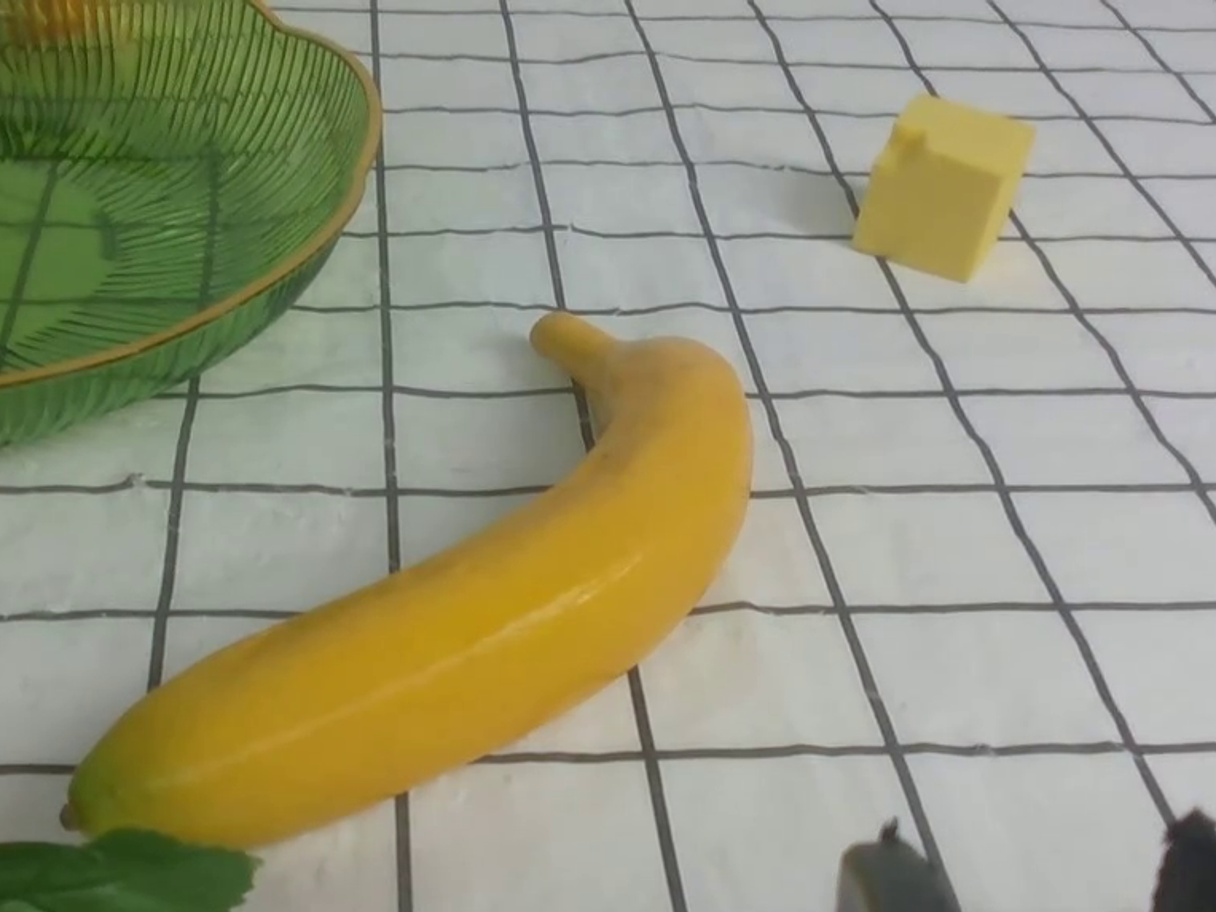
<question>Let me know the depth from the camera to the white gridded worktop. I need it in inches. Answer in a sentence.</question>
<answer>From the lens, the white gridded worktop is about 13.3 inches away.</answer>
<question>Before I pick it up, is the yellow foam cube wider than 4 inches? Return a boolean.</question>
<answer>false</answer>
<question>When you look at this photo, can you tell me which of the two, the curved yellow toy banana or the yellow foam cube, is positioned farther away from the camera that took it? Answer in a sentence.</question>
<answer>In terms of distance to the camera, between the curved yellow toy banana and the yellow foam cube the larger belongs to the yellow foam cube.</answer>
